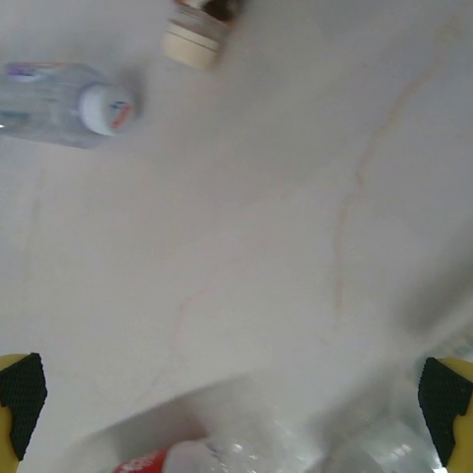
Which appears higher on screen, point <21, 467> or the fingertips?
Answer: the fingertips
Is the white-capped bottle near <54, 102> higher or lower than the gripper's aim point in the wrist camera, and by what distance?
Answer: up 3.8 cm
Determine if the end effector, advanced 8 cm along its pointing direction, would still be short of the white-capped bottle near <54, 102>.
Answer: yes
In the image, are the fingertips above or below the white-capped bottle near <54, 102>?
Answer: below
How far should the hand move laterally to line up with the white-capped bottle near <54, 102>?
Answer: left 11.3 cm
